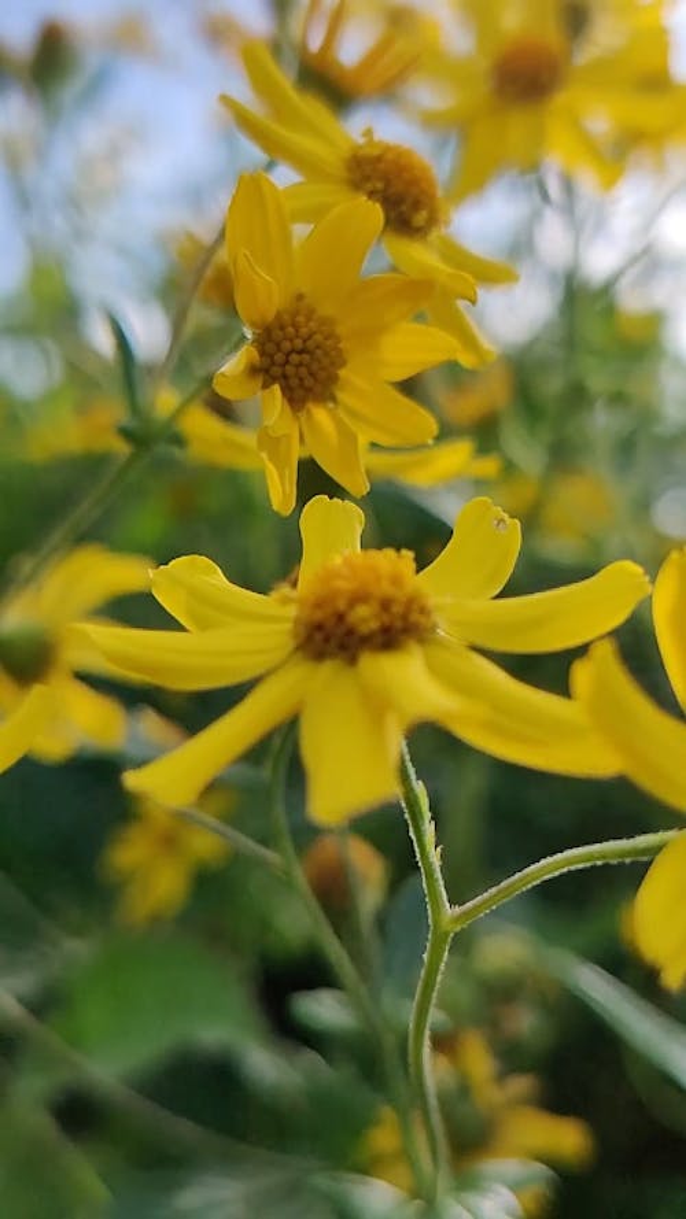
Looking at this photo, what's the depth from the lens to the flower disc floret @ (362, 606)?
The flower disc floret @ (362, 606) sits about 18.8 cm away.
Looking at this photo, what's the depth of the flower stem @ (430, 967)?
The flower stem @ (430, 967) sits about 18.4 cm away.
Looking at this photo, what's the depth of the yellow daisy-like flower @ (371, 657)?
The yellow daisy-like flower @ (371, 657) sits about 18.5 cm away.
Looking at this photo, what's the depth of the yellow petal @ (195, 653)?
The yellow petal @ (195, 653) sits about 18.7 cm away.
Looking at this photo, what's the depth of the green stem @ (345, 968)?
The green stem @ (345, 968) sits about 21.5 cm away.
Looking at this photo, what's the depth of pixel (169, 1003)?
Pixel (169, 1003) sits about 27.4 cm away.
